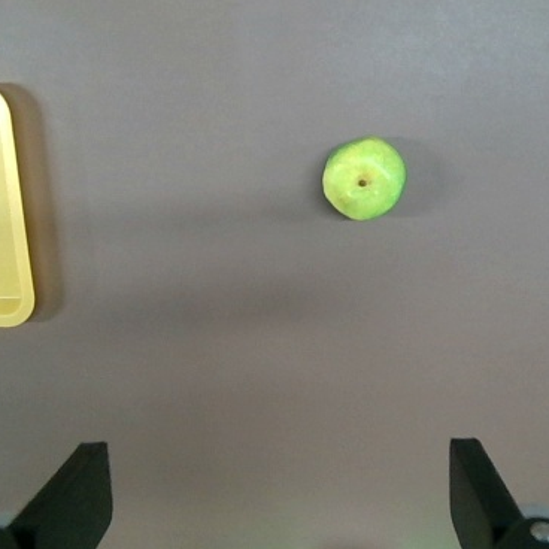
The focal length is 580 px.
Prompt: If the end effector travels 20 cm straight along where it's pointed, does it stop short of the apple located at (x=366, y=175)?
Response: Yes.

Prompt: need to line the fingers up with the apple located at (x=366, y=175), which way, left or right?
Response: right

